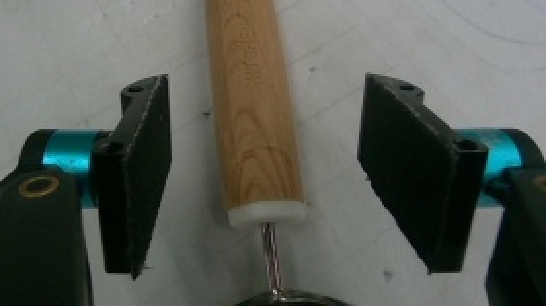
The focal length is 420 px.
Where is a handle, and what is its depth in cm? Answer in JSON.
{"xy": [248, 88], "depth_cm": 12.1}
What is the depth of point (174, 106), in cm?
13.9
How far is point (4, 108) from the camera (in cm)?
14.5
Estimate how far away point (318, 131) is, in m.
0.134
